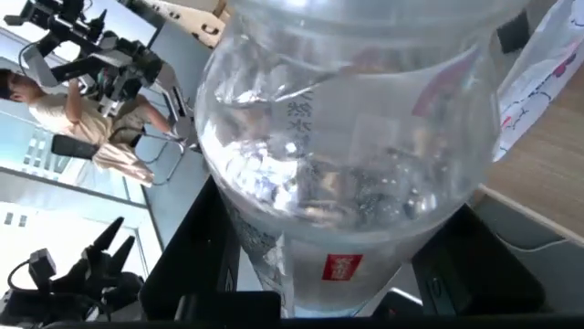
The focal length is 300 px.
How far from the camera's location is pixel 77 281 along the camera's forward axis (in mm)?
474

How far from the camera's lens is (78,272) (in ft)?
1.576

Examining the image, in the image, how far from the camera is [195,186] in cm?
212.0

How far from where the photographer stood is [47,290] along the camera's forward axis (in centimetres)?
45.2

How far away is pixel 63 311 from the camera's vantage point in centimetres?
45.7

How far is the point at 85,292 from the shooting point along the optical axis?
474 mm

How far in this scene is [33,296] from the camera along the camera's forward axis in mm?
442

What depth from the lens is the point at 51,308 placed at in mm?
452
